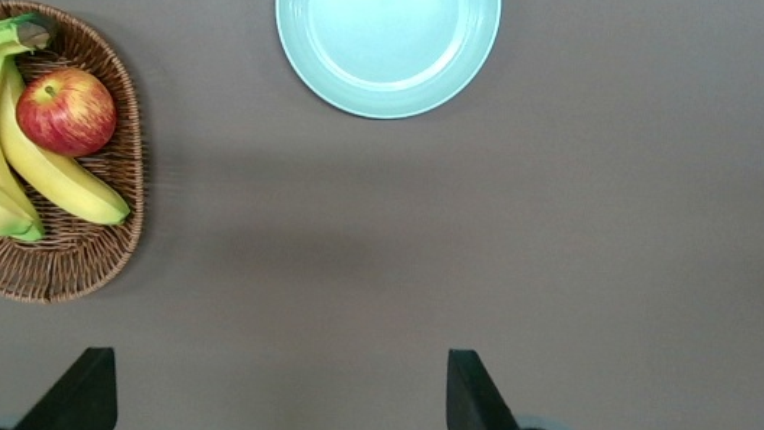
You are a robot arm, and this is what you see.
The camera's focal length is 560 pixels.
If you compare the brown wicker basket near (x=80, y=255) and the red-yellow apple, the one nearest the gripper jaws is the red-yellow apple.
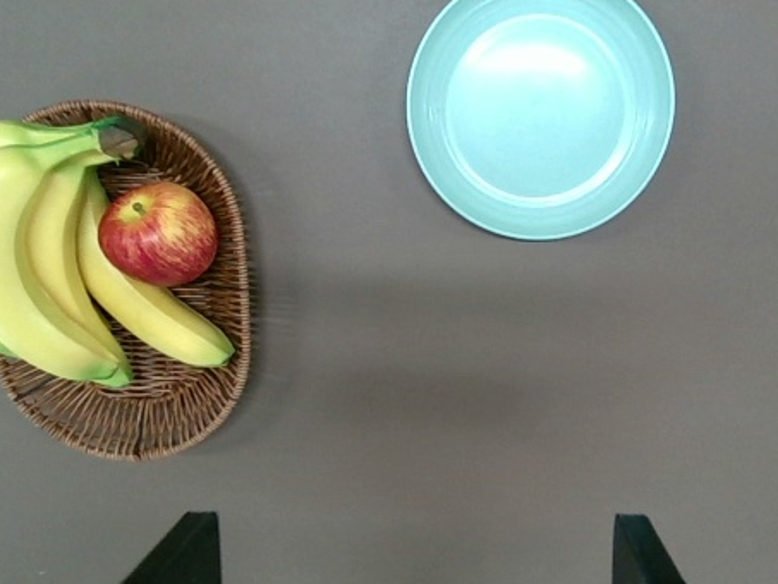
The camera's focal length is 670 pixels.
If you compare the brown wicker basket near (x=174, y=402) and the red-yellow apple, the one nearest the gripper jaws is the red-yellow apple.
